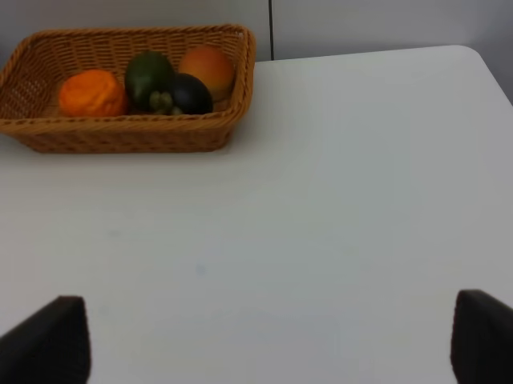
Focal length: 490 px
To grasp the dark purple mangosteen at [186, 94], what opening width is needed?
42mm.

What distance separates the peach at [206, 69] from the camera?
572mm.

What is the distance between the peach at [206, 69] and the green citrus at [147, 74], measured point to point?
67mm.

